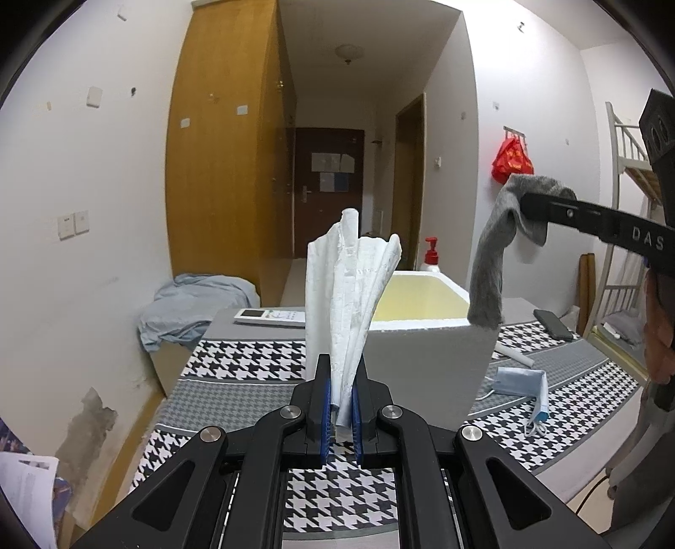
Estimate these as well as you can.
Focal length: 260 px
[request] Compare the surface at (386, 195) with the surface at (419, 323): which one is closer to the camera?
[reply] The surface at (419, 323)
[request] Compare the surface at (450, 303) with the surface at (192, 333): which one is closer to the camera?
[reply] The surface at (450, 303)
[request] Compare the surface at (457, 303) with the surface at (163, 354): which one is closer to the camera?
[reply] The surface at (457, 303)
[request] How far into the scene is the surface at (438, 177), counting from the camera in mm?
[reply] About 1761mm
